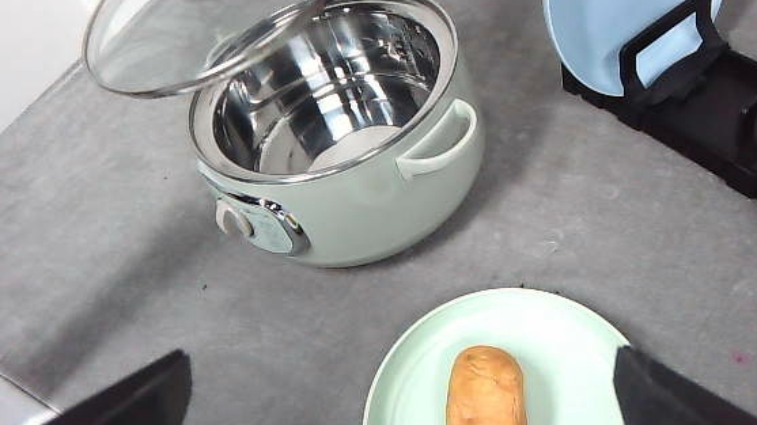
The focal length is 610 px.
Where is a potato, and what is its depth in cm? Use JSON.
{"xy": [487, 418], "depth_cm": 39.2}
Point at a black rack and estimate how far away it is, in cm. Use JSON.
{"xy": [740, 117], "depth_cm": 45.9}
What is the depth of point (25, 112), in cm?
86.7
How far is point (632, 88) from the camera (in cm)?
54.4
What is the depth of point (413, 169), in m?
0.451
